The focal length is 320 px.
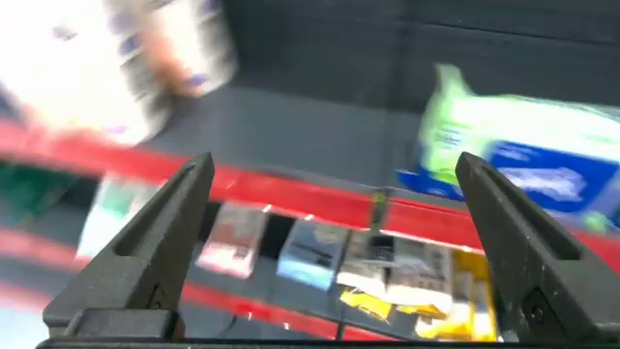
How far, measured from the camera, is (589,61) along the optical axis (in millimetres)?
457

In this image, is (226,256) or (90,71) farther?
(226,256)

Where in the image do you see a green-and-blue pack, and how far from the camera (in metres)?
(524, 136), 0.252 metres

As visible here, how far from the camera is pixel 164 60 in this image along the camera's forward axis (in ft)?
1.310

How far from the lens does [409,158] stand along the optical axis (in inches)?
14.20

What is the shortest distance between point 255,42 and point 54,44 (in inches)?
12.00

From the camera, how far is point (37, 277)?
101.1cm

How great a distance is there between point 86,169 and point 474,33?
0.565m

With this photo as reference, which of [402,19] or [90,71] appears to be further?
[402,19]

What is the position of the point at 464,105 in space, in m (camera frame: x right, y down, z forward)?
(0.126, -0.056, 0.257)

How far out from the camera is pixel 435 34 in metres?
0.485

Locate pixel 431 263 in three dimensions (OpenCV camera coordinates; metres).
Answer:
(0.254, 0.186, 0.656)

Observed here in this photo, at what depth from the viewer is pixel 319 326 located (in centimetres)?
66.2

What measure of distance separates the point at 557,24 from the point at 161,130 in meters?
0.556

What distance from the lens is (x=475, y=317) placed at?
2.053 feet

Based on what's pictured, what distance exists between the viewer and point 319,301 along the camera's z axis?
68.8 cm

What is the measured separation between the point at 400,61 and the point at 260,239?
0.491 metres

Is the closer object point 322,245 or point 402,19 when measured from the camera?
point 402,19
